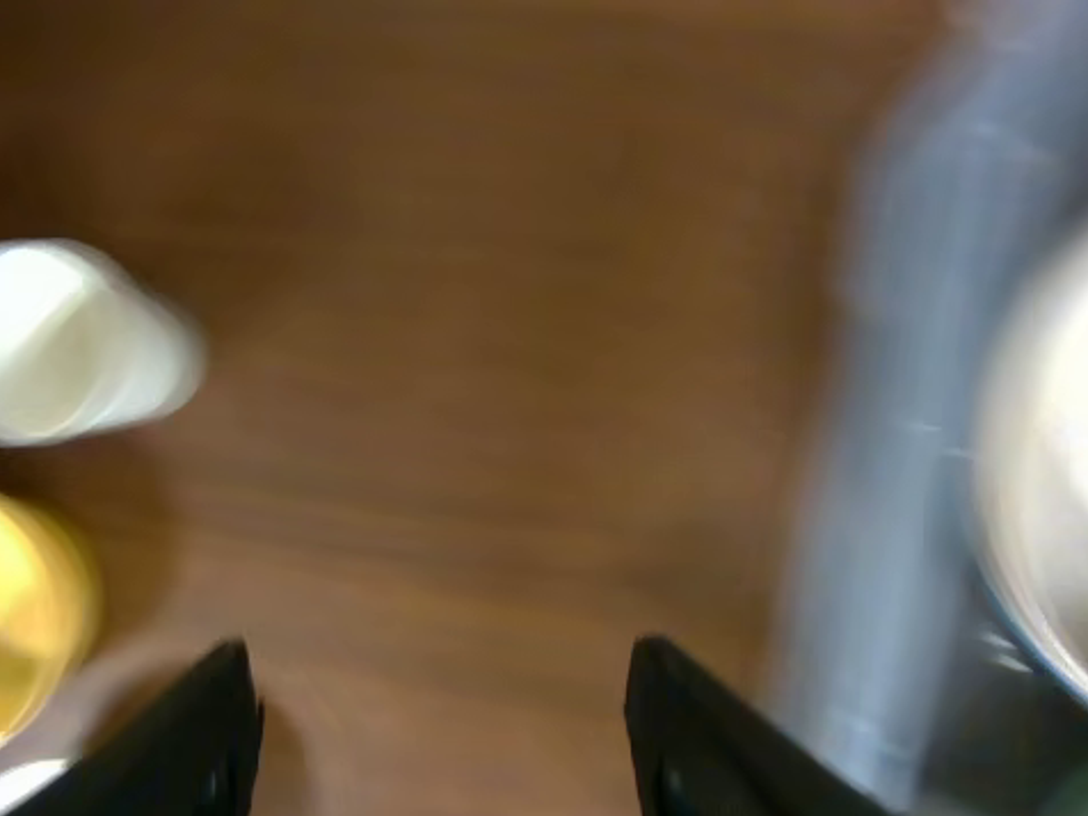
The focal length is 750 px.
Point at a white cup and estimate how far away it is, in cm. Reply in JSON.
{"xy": [53, 355], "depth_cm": 33.7}
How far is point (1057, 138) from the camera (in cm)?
31.7
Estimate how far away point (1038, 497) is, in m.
0.281
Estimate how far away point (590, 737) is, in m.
0.337
